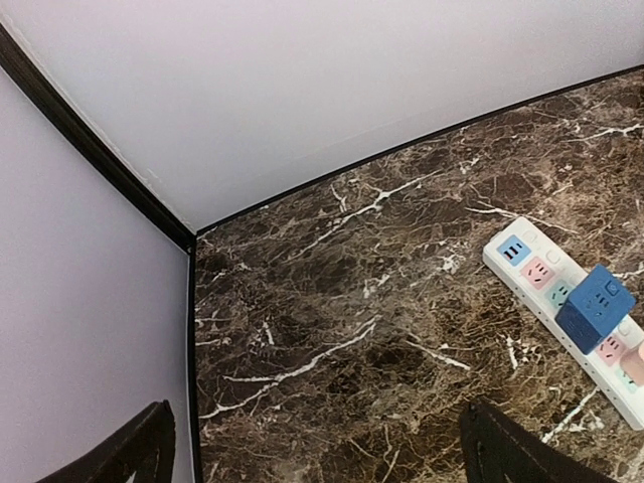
The camera is separated from the spot at pixel (x=155, y=364) by 45 centimeters.
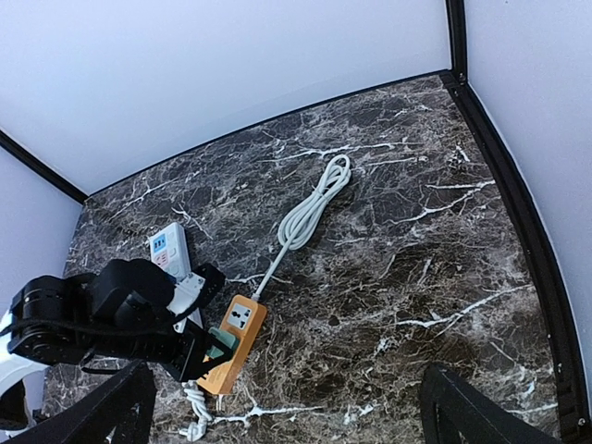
The camera is separated from the spot at pixel (x=247, y=168) by 66 centimeters.
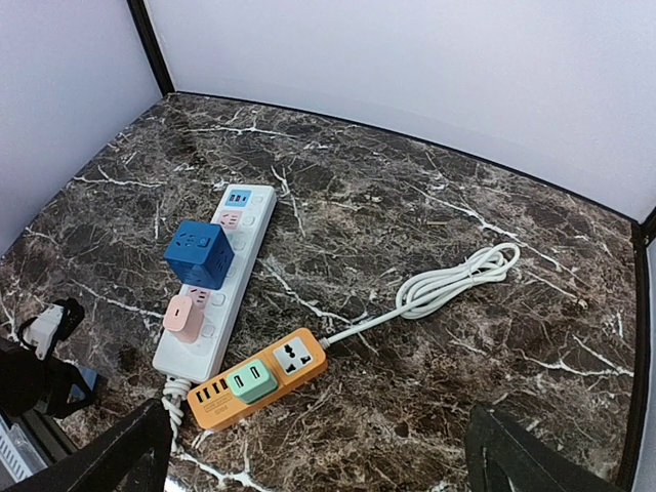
The camera is separated from the spot at pixel (x=554, y=98) by 43 centimeters.
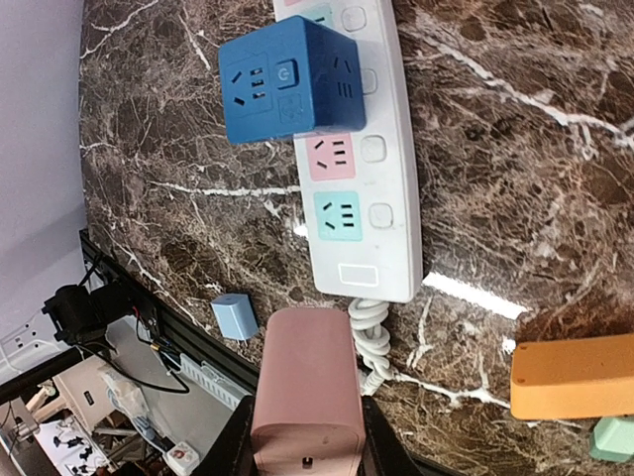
The camera is separated from the spot at pixel (x=596, y=286) by 17 centimeters.
